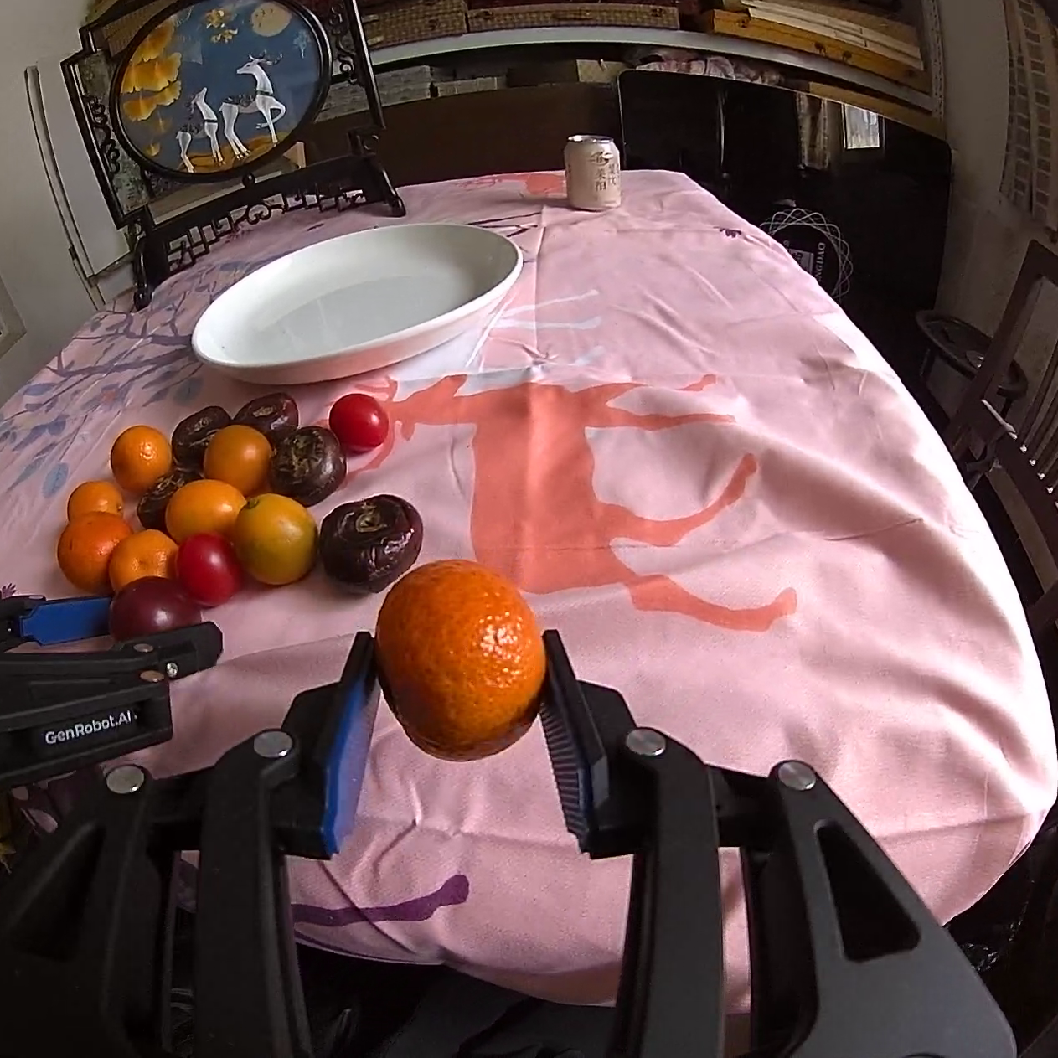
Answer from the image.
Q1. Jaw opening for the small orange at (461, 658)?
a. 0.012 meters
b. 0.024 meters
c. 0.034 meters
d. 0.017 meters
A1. c

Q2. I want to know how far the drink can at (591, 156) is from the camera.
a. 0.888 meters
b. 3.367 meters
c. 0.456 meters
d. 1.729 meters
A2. c

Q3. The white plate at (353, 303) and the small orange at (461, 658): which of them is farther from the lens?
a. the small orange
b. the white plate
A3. b

